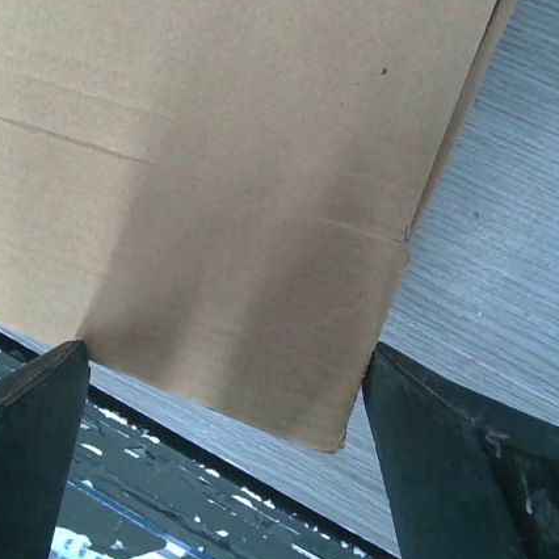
- L/R offset to the box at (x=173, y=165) from the tips, in cm? Number only. Positive means right.
= -1.1
- From this vantage point, how far off is the box, in cm? Number only.
= 13.4
